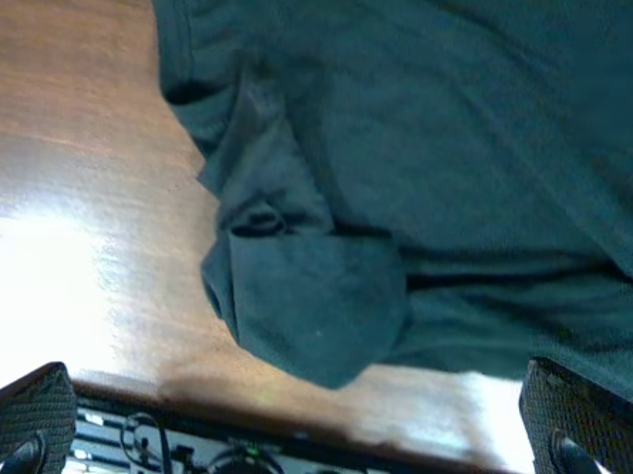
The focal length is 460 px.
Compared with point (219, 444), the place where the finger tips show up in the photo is higher.
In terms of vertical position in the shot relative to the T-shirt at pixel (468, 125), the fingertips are further down.
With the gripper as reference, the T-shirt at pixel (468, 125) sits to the right.
